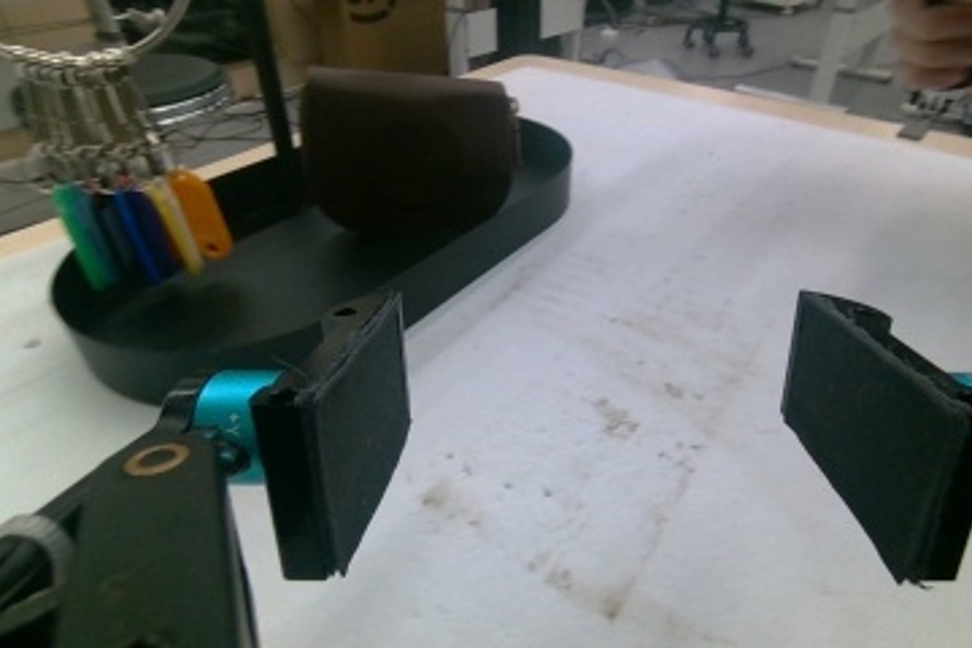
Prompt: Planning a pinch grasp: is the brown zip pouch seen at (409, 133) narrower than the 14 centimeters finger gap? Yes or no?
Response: Yes.

